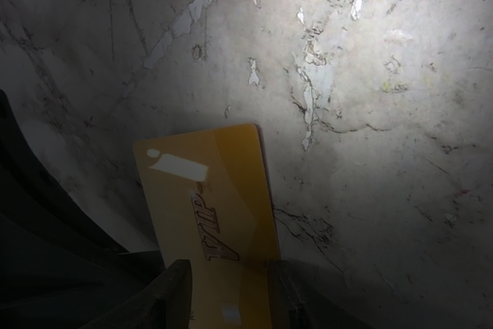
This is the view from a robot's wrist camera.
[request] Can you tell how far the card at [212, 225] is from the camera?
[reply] The card at [212, 225] sits about 6.3 inches away.
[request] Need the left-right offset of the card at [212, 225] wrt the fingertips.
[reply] Just about 0.3 inches to the left.
